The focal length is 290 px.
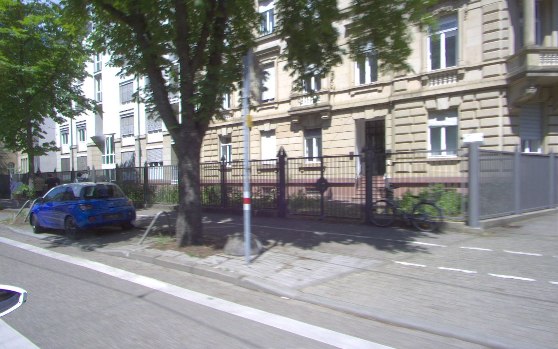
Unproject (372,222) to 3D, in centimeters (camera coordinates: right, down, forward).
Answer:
(265, 118, 814)

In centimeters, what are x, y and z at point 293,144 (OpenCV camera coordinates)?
(81, -195, 1624)

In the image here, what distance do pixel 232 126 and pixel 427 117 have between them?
36.9ft

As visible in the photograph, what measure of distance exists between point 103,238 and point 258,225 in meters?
4.17

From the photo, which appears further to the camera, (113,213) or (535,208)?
(535,208)

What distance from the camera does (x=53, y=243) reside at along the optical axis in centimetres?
712

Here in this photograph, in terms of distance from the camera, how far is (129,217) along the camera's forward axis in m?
8.52

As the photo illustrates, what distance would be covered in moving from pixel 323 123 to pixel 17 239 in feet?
42.3

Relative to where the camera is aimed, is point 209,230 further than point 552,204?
No

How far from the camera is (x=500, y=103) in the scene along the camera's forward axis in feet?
36.5

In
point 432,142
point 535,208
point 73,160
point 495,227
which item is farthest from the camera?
point 73,160

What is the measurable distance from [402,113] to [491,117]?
335cm

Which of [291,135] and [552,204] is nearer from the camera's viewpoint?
[552,204]

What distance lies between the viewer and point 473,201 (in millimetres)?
6827

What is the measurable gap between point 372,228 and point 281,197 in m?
3.21

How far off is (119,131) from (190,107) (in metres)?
23.4

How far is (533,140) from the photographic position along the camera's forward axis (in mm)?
11771

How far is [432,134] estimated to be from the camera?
13.1 m

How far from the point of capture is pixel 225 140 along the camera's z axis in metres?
19.6

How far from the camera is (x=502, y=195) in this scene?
7792 mm

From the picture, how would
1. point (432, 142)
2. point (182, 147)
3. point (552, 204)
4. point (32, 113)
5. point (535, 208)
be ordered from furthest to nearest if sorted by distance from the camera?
point (432, 142) > point (32, 113) > point (552, 204) > point (535, 208) > point (182, 147)

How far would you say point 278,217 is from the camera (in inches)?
384

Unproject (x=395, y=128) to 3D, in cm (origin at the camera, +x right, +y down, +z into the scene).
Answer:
(537, -226, 1317)
